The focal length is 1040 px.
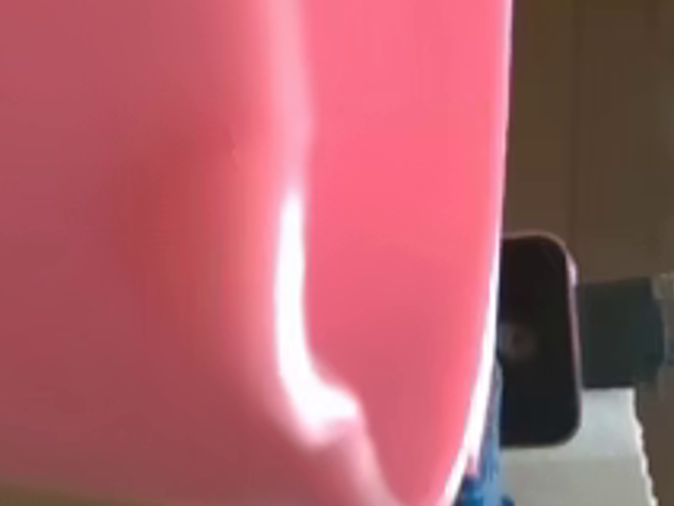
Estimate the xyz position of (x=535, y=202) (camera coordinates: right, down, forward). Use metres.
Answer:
(0.173, -0.044, 0.878)

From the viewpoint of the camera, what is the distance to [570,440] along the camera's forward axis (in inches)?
7.85

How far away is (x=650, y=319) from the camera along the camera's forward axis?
8.17 inches

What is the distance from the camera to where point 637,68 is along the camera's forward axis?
0.900m

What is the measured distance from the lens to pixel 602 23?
903mm

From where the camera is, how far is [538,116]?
887mm

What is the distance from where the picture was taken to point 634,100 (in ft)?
2.937

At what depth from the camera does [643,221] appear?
881 mm

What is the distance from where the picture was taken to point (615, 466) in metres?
0.199

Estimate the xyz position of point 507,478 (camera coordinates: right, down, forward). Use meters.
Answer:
(0.033, 0.043, 0.195)

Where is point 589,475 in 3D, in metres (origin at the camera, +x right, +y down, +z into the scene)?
(0.049, 0.043, 0.197)

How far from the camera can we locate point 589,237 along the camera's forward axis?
87.5cm
